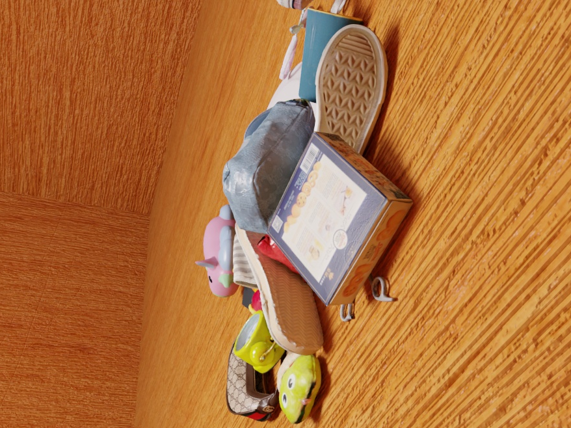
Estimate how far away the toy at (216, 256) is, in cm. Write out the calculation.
Edge pixels: (222, 206), (227, 297)
Real size across the view: about 18.3 cm
Size in the image = sqrt((227 - 222)^2 + (297 - 206)^2) = 91 px
Focal length: about 600 px
Distance = focal length * real size / size in the image = 600 * 18.3 / 91 = 120.7 cm
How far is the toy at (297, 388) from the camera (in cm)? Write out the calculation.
Edge pixels: (300, 355), (295, 424)
Real size across the view: about 9.2 cm
Size in the image = sqrt((300 - 295)^2 + (424 - 355)^2) = 69 px
Distance = focal length * real size / size in the image = 600 * 9.2 / 69 = 80.0 cm
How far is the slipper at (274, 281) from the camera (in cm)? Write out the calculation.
Edge pixels: (262, 234), (304, 354)
Real size across the view: about 18.0 cm
Size in the image = sqrt((304 - 262)^2 + (354 - 234)^2) = 127 px
Distance = focal length * real size / size in the image = 600 * 18.0 / 127 = 85.0 cm
